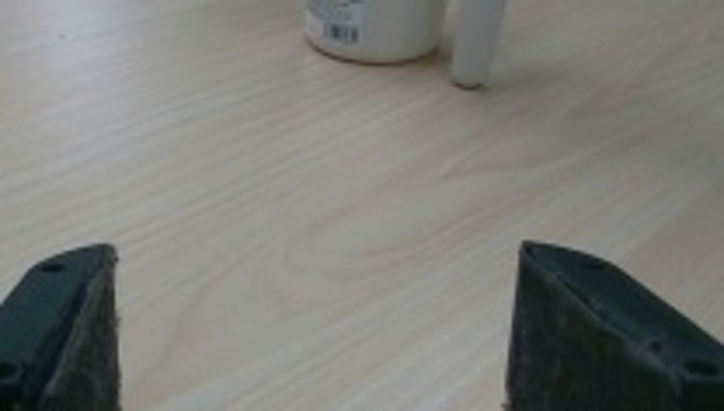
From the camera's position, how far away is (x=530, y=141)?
328 millimetres

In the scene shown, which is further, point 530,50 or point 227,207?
point 530,50

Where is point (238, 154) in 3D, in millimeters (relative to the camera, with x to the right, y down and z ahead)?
(-49, -20, 295)

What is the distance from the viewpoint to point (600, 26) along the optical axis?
0.458m

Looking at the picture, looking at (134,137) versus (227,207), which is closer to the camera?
(227,207)

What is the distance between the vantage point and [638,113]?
0.360 m

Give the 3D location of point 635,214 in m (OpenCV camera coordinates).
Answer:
(0.096, 0.004, 0.285)

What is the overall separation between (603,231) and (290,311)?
118 millimetres

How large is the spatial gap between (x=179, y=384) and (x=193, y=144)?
0.431 ft

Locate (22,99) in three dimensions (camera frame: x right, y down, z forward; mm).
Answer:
(-150, -47, 320)

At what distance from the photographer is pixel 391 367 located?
0.205m

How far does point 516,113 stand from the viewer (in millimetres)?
350

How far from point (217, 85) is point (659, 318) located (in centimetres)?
29.4

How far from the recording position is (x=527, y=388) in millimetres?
99

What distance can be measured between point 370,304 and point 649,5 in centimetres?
35.5

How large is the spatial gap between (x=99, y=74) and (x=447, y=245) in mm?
195

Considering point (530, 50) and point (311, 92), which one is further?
point (530, 50)

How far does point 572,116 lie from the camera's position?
352mm

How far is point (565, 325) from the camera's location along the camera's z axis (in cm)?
8.9

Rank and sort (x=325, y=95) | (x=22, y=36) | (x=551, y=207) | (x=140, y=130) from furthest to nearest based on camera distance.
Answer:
(x=22, y=36), (x=325, y=95), (x=140, y=130), (x=551, y=207)

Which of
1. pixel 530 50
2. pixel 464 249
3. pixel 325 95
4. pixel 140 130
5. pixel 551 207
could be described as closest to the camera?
pixel 464 249

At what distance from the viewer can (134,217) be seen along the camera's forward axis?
253 millimetres

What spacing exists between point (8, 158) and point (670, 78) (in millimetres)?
314
